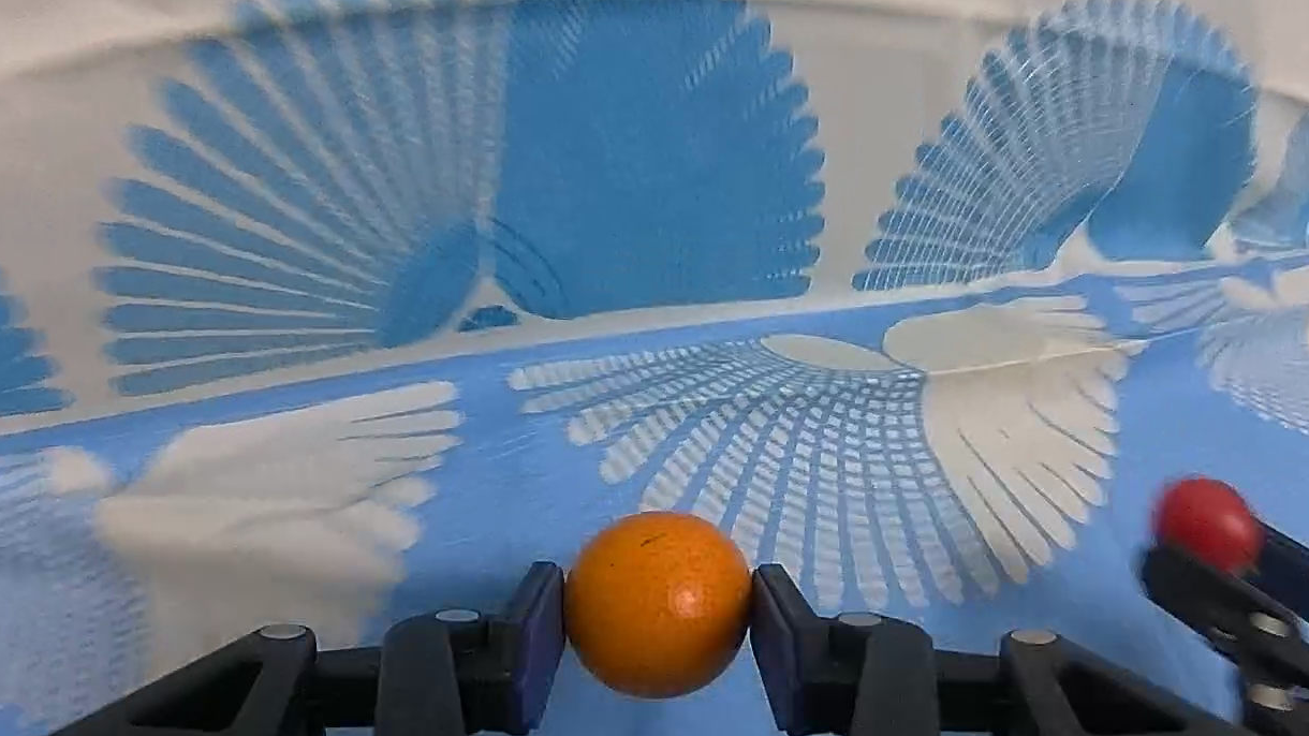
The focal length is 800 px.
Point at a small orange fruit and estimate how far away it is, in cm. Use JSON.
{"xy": [660, 604], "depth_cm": 13.3}
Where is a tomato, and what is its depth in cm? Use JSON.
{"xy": [1207, 518], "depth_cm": 18.7}
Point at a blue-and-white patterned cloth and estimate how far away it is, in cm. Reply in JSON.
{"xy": [470, 232], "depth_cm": 26.1}
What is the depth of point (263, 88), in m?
0.205
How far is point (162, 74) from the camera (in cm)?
18.9
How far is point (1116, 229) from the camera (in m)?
0.363
